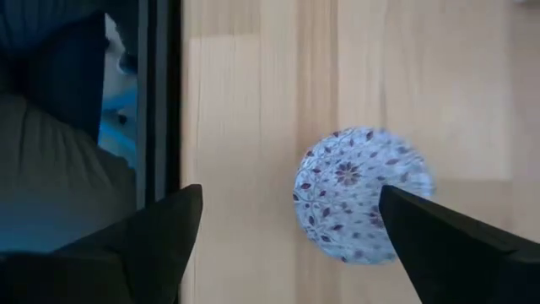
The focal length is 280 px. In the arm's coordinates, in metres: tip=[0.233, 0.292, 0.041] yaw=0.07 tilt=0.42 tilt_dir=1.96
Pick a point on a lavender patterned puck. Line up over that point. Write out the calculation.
Lavender patterned puck: pixel (363, 194)
Going straight down, the gripper lands at: (297, 193)
Gap right in the image ~ 0.028 m
Gap up in the image ~ 0.000 m
Image right, in the arm's axes = (cos(yaw), sin(yaw)) = (cos(0.07), sin(0.07)) = (0.998, 0.070)
Image up, in the arm's axes = (-sin(yaw), cos(yaw)) = (-0.070, 0.998)
Move = gap right * image right + gap up * image up = 0.028 * (0.998, 0.070) + 0.000 * (-0.070, 0.998) = (0.028, 0.002) m
Goal = tip + move = (0.233, 0.292) + (0.028, 0.002) = (0.261, 0.294) m
Length of the move = sqrt(0.028**2 + 0.002**2) = 0.028 m
Lined up to begin with (within 0.02 m)? 0.028 >= 0.02, so no
